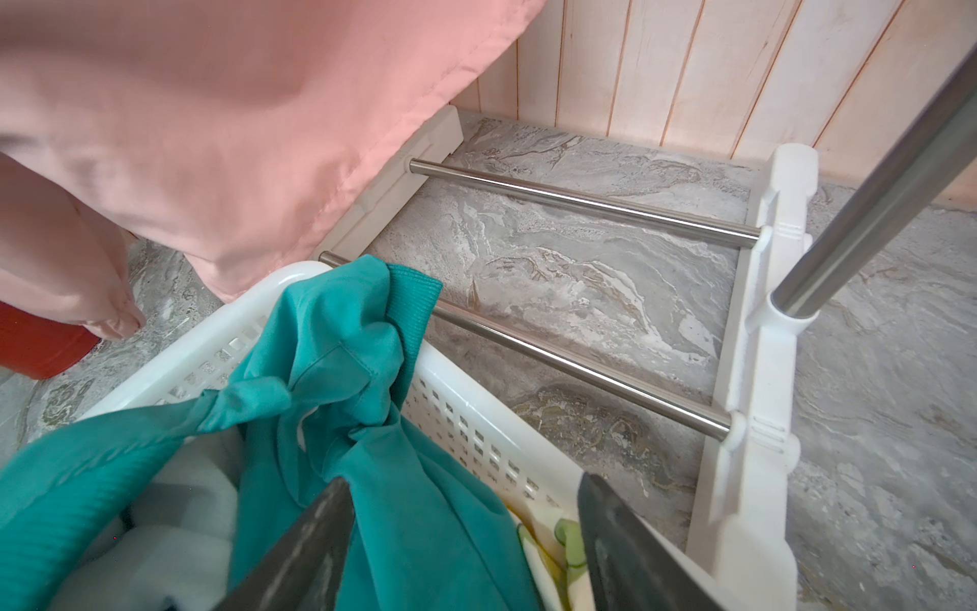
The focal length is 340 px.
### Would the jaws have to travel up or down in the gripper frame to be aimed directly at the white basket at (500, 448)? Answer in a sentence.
For pointing at the white basket at (500, 448), the required vertical shift in the tool frame is down.

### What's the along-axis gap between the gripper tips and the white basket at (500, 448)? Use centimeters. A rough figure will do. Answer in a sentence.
The remaining forward travel before the fingers are even with the white basket at (500, 448) is 5 centimeters.

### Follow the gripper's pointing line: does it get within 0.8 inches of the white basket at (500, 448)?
no

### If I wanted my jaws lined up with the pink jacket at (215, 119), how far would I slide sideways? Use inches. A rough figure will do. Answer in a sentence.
I need to move sideways to line up with the pink jacket at (215, 119), and the move is 6 inches to the left.

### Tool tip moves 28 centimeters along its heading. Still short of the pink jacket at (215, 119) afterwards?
no

